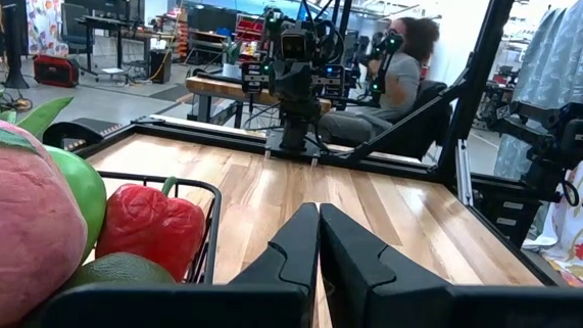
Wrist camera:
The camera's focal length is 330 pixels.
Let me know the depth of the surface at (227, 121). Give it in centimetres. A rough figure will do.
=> 233 cm
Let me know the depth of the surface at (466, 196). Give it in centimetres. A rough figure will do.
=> 68 cm
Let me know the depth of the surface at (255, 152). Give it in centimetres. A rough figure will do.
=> 77 cm
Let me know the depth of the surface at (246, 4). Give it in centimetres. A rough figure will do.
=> 491 cm
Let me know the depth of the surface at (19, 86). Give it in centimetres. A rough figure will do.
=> 369 cm
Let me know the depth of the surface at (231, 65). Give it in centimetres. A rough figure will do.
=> 204 cm
